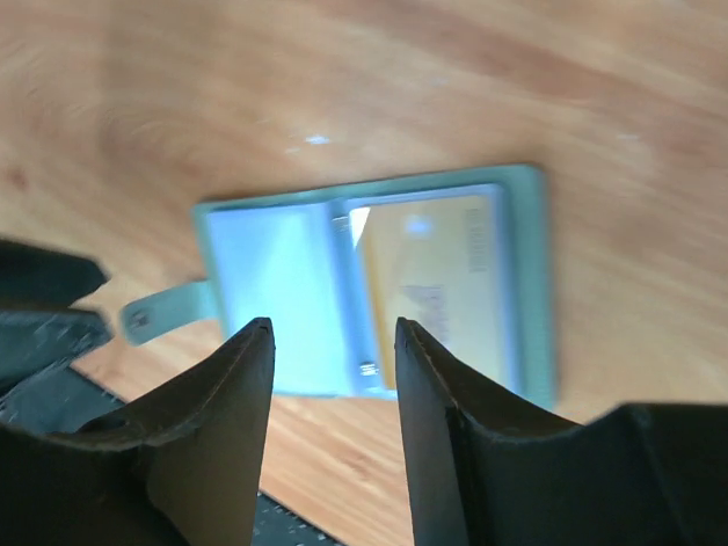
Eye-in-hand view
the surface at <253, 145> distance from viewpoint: 22.0 cm.
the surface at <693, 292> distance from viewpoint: 18.2 cm.
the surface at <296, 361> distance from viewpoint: 24.3 cm.
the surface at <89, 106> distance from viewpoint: 24.3 cm.
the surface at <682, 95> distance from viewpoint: 16.2 cm.
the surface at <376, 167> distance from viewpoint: 20.5 cm.
